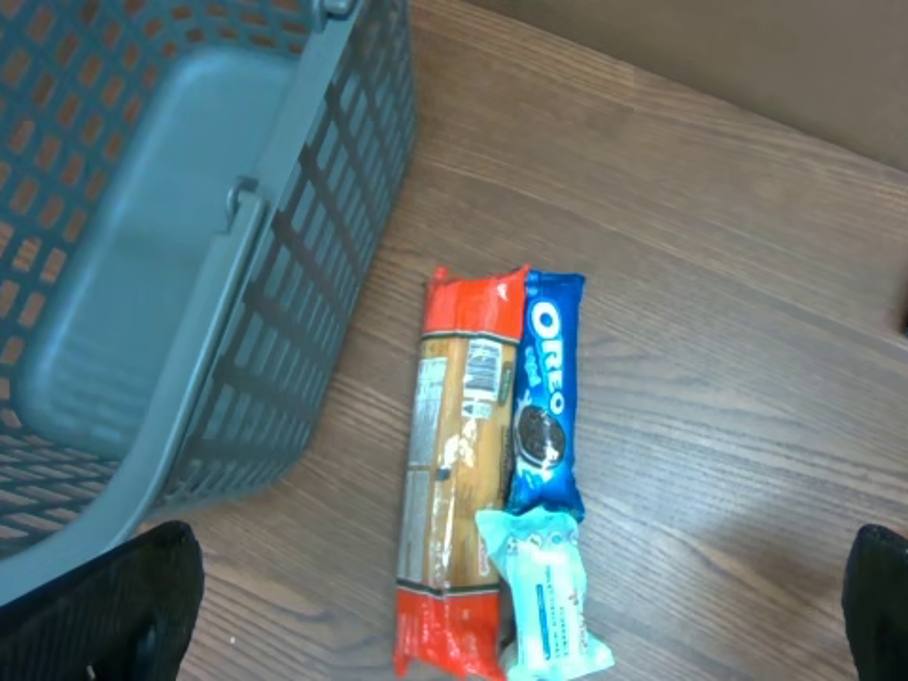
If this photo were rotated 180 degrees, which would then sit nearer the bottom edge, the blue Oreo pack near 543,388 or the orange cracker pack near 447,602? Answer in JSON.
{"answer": "the blue Oreo pack"}
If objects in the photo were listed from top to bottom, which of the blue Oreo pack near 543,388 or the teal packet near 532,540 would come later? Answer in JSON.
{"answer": "the teal packet"}
